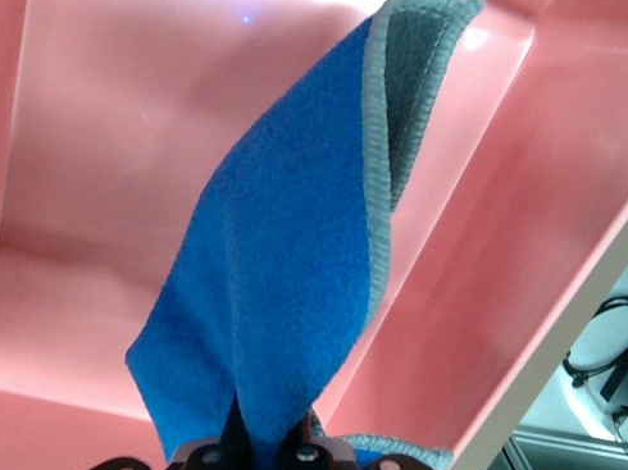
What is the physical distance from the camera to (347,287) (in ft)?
0.411

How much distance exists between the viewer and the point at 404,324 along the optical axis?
27.9cm

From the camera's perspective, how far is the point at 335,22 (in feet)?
0.729

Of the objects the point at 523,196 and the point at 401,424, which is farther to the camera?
the point at 401,424

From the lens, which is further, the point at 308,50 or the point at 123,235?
the point at 123,235

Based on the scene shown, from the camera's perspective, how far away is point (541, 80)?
0.221 m

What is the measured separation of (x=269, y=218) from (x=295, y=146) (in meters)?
0.021

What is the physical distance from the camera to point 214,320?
0.168 meters

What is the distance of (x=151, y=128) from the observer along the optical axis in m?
0.232

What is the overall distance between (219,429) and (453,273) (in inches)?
5.43

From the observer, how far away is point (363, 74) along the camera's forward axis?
0.419 ft

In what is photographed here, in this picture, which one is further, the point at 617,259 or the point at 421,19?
the point at 617,259

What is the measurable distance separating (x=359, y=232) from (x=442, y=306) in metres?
0.141

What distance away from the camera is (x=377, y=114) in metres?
0.128

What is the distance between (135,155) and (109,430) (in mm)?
178

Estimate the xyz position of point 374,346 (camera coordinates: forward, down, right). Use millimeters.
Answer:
(304, 68, 37)

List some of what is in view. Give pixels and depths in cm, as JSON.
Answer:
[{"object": "blue cloth", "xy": [277, 295], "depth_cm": 13.0}]

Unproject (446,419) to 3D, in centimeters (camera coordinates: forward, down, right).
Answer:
(22.3, 8.3, 5.9)
